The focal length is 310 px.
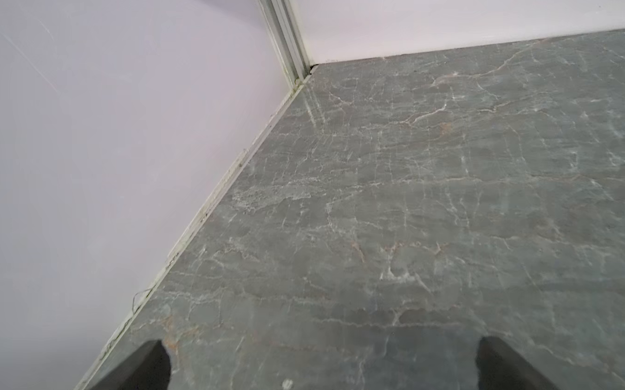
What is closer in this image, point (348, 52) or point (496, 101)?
point (496, 101)

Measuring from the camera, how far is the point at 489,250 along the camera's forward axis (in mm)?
220

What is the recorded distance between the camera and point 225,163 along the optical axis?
0.450m

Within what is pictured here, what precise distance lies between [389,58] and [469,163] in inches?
9.12

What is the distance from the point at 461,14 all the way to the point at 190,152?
0.387 metres

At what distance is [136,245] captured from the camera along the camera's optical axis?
0.354 metres

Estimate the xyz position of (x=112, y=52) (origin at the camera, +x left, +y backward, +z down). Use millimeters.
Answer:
(203, -313, -136)

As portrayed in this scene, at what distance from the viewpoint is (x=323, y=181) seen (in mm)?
322

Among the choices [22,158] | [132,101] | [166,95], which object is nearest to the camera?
[22,158]

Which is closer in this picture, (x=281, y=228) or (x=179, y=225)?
(x=281, y=228)

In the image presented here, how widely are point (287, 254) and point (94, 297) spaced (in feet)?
0.687

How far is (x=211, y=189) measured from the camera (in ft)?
1.420

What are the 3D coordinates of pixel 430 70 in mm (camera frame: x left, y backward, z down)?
(-148, -386, -146)

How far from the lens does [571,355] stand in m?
0.169

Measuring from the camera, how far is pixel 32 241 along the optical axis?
0.277 meters

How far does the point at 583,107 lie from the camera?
0.887 feet

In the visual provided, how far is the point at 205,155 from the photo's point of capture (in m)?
0.420

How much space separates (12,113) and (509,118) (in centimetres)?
43.3

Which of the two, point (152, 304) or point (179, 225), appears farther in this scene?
point (179, 225)

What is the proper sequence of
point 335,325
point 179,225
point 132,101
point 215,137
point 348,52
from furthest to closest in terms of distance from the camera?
point 348,52 > point 215,137 > point 179,225 > point 132,101 > point 335,325

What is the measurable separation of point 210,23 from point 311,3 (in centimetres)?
16.0

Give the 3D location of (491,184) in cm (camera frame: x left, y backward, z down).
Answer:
(-14.5, -25.3, -0.9)
